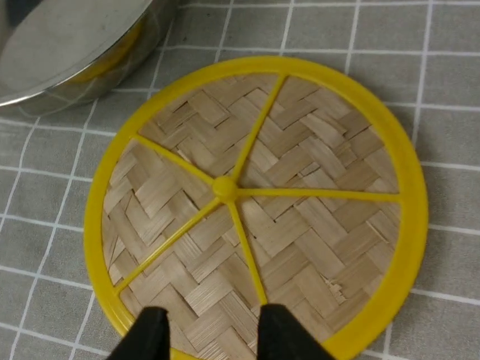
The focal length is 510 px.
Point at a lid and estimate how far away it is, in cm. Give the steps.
Location: (301, 235)
Edge pixels: (88, 272), (422, 169)
Apparent size = √((422 − 88)² + (272 − 169)²) = 350 px
Real size ≈ 22.3 cm
Distance = focal length × real size / apparent size = 510 × 22.3 / 350 = 32.5 cm
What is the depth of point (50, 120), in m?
0.424
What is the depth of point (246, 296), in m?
0.302
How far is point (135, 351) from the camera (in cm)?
9.3
